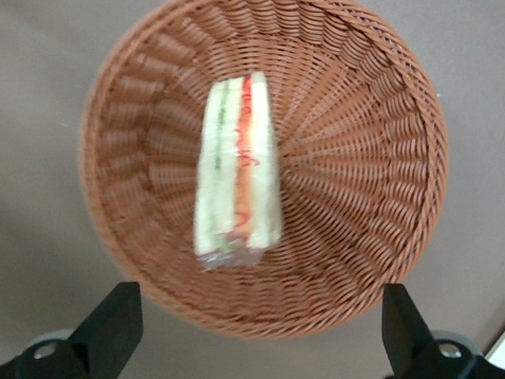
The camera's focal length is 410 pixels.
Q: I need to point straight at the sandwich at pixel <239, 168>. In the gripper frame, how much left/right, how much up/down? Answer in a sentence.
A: Aligning the claw with the sandwich at pixel <239, 168> in the gripper's own frame takes 0.026 m left and 0.025 m up.
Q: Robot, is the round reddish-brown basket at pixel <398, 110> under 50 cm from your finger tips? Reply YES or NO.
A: YES
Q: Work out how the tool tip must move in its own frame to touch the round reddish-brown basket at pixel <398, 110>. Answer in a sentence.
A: In the end effector's own frame, reaching the round reddish-brown basket at pixel <398, 110> takes a move of 0.098 m right, 0.061 m up and 0.184 m forward.
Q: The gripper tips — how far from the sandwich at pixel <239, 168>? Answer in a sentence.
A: From the end effector fingertips to the sandwich at pixel <239, 168> it is 0.130 m.
